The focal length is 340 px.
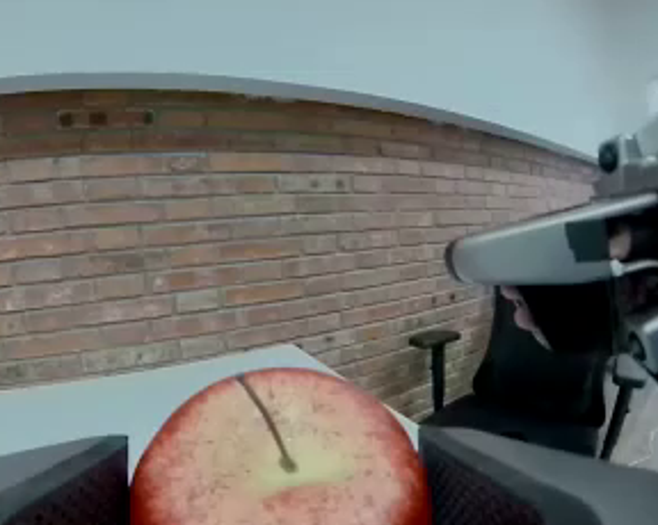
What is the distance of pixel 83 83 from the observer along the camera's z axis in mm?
566

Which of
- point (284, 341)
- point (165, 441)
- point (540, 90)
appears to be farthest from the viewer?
point (540, 90)

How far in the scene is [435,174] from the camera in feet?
3.957

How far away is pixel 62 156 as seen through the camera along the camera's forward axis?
2.003 feet

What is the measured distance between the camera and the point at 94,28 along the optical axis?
518 mm

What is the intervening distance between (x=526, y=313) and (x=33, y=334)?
34.42 inches

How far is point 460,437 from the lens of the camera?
86 millimetres

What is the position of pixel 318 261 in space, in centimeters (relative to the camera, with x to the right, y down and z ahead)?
(-2.8, -0.4, 97.3)

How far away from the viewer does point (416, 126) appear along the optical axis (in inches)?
45.13

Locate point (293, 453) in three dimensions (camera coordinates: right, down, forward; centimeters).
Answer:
(-0.8, 4.8, 7.8)

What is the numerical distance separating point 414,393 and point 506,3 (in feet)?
5.268

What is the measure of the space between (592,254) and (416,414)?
1278 mm

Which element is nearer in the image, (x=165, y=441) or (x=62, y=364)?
(x=165, y=441)

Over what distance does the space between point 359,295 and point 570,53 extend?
68.48 inches

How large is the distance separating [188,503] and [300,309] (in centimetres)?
89.2

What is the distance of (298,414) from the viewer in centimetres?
9.0

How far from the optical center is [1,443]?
1.264 feet

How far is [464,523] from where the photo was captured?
2.85 inches

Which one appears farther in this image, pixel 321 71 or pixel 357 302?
pixel 357 302

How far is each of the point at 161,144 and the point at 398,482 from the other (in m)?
0.836

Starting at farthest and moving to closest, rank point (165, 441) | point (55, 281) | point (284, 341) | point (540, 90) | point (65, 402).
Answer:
point (540, 90)
point (284, 341)
point (55, 281)
point (65, 402)
point (165, 441)

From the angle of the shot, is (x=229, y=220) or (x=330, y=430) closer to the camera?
(x=330, y=430)

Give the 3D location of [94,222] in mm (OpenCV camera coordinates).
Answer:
(-516, -95, 660)
